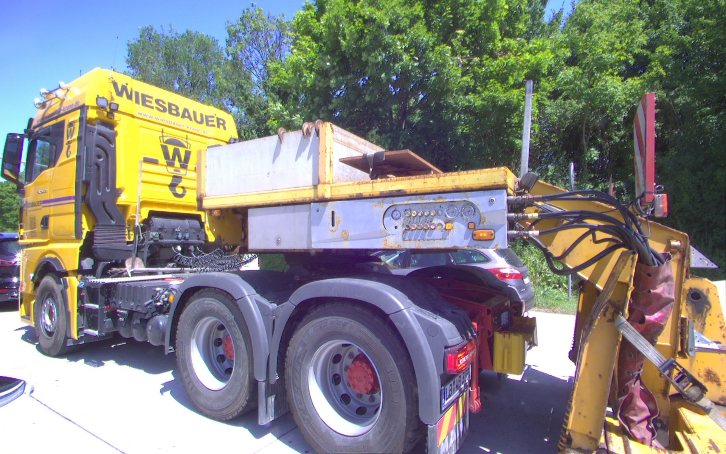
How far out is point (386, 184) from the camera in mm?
2190

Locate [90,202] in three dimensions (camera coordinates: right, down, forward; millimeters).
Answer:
(-3311, -359, 4505)

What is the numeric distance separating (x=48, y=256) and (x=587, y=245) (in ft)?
20.0

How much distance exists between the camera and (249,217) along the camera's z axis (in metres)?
3.10

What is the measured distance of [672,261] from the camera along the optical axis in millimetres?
1794

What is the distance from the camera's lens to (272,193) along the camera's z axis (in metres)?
2.66

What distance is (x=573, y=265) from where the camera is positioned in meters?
2.21

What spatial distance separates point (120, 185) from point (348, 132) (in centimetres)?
386

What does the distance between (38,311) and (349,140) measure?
514cm

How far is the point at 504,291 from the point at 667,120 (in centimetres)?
233

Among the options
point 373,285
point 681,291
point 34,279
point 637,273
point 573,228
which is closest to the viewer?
point 637,273

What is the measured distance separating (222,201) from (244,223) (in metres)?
0.59

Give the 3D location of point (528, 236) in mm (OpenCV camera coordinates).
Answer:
(859, 11, 1935)

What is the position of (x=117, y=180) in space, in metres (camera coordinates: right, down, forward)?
(-3.20, -0.67, 4.84)

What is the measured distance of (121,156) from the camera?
4870 millimetres

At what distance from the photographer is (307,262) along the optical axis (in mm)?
3280

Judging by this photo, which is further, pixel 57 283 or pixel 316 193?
pixel 57 283

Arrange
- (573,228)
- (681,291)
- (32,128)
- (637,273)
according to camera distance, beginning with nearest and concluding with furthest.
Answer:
(637,273), (681,291), (573,228), (32,128)

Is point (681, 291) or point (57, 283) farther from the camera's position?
point (57, 283)

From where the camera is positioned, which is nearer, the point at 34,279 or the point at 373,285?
the point at 373,285

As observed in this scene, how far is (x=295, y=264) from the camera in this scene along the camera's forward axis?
309 cm

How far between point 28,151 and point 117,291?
10.1ft

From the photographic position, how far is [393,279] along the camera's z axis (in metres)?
4.74
